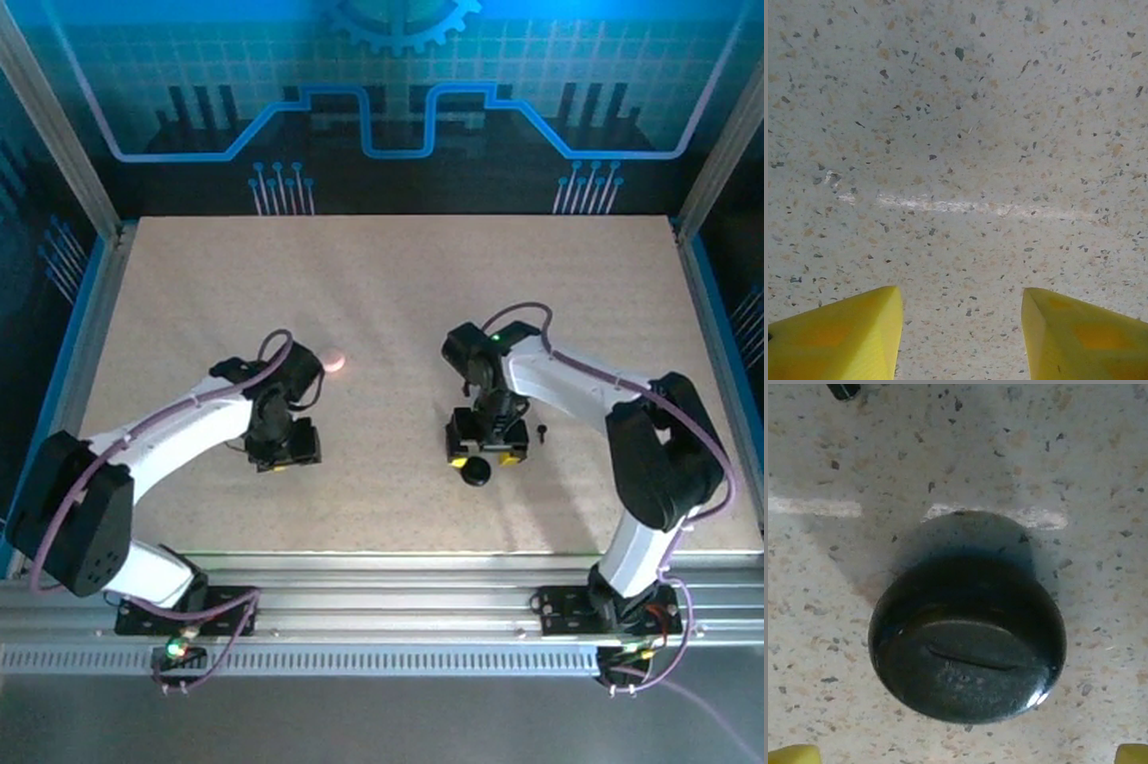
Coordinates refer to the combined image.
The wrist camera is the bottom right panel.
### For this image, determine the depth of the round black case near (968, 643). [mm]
around 104mm

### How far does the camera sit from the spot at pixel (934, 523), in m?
around 0.111m

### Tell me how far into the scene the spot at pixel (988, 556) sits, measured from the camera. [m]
around 0.115m

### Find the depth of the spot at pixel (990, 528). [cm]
around 11.1cm

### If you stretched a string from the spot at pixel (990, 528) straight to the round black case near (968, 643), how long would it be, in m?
around 0.028m

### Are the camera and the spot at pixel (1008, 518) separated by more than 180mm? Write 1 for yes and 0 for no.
0

